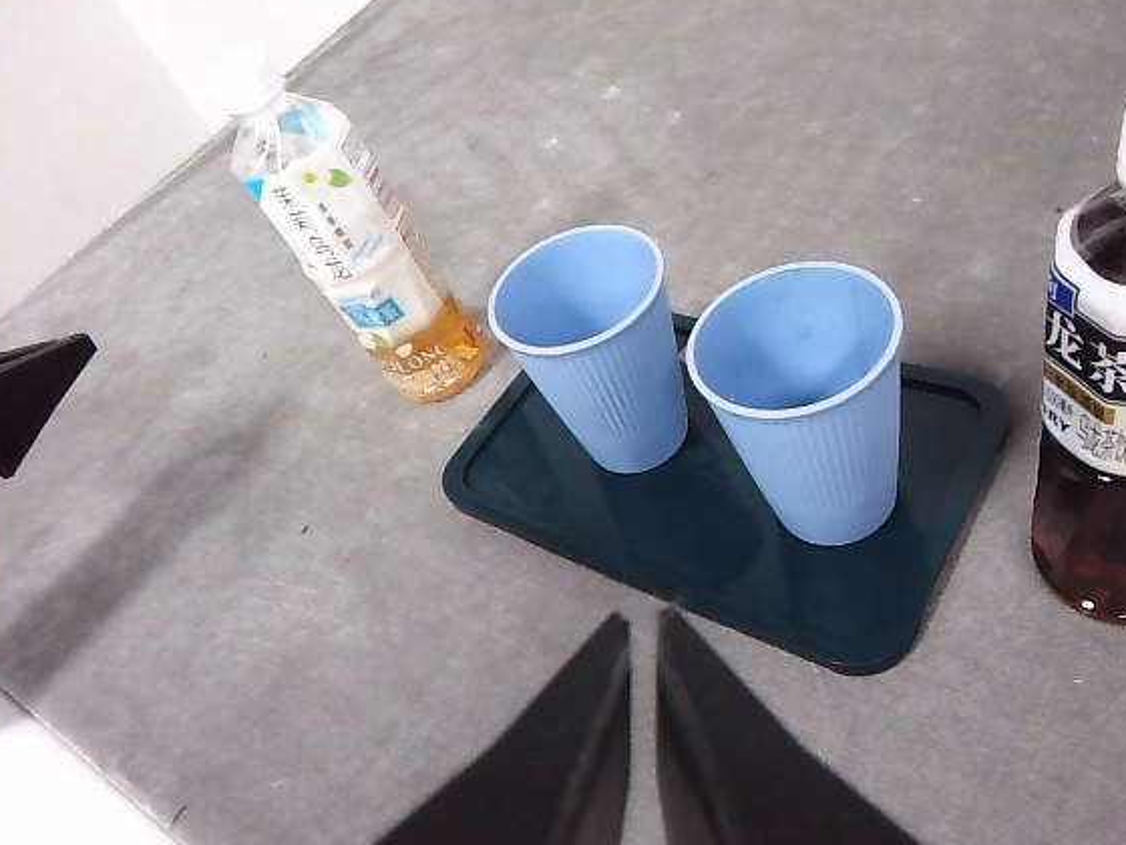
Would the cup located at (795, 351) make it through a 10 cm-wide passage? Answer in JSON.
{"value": true}

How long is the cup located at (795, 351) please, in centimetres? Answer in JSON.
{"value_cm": 11.6}

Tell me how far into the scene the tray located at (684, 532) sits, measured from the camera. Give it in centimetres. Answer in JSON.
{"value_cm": 43.6}

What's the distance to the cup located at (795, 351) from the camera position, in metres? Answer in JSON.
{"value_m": 0.399}

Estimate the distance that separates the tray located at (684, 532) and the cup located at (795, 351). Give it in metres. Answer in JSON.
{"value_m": 0.103}

